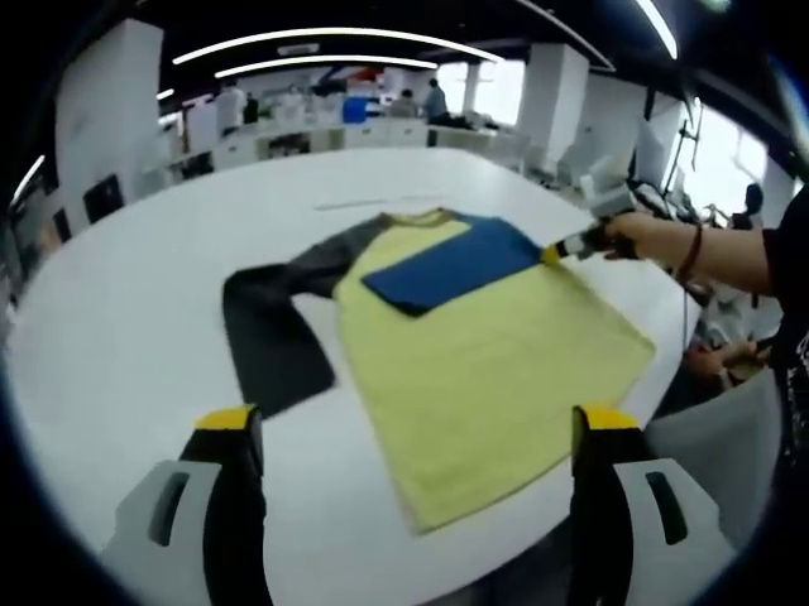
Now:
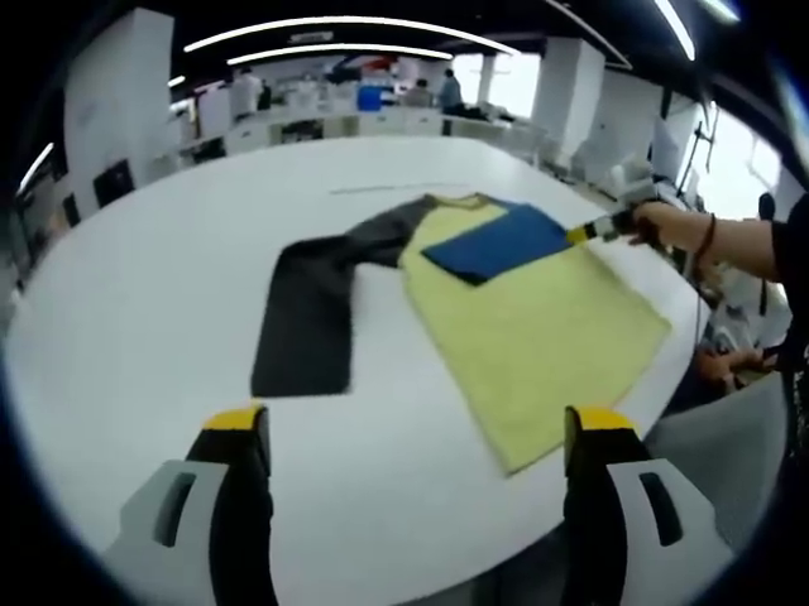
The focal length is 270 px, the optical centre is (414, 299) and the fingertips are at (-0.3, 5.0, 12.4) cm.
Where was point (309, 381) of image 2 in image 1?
[277, 399]
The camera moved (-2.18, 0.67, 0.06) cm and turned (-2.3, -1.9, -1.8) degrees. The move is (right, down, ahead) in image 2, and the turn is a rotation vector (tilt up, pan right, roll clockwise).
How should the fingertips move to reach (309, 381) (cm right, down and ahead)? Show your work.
In image 1: (277, 399)
Lens distortion: too large to triangulate
Estimated depth ≈ 20.2 cm
Right of the camera ≈ -8.6 cm
Down from the camera ≈ 6.7 cm
From the fingertips = (right, down, depth) − fingertips = (-8.6, 6.7, 20.2) − (-0.3, 5.0, 12.4) = (-8.3, 1.7, 7.8) cm
Would closing now pinch that exact spot? no
